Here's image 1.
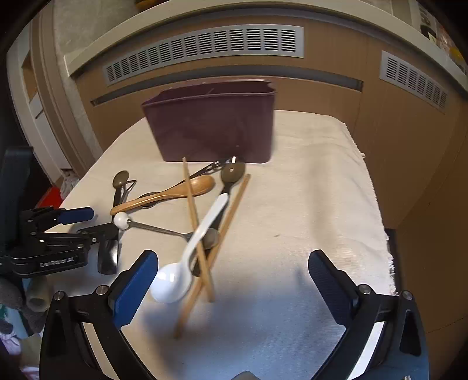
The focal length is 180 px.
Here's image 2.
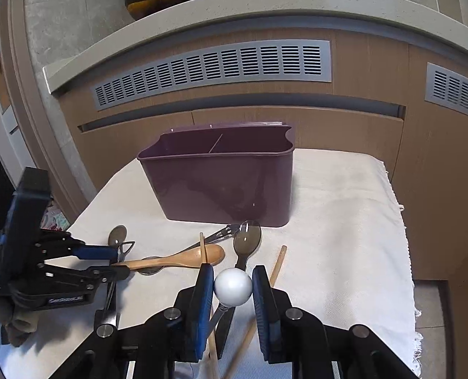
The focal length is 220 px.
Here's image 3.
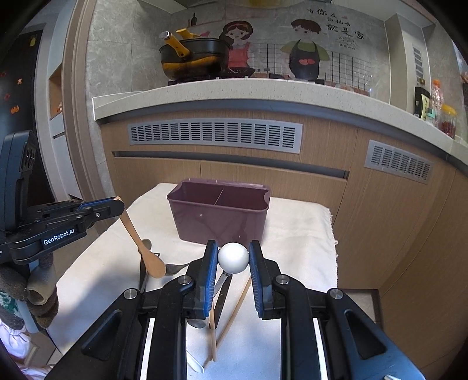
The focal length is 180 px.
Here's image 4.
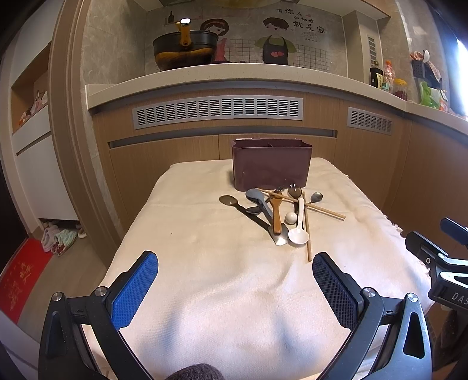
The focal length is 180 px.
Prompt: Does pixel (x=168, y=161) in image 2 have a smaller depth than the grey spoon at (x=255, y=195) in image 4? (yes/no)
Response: yes

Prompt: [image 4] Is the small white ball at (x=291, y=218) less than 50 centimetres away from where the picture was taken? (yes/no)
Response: yes

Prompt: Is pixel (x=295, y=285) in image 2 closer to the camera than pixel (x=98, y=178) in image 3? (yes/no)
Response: yes

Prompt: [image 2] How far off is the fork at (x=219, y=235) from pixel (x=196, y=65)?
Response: approx. 33.7 centimetres

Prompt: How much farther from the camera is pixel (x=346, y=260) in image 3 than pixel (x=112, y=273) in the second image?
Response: 35.5 centimetres

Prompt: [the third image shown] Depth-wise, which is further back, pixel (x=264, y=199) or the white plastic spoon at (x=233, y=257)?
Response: pixel (x=264, y=199)

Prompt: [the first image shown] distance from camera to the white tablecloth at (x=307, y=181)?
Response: approx. 21.8 centimetres

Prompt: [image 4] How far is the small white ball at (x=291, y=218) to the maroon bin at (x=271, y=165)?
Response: approx. 13.7 centimetres

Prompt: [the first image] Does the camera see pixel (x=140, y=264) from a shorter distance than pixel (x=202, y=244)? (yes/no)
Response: yes

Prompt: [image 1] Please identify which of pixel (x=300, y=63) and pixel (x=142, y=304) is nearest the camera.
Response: pixel (x=142, y=304)

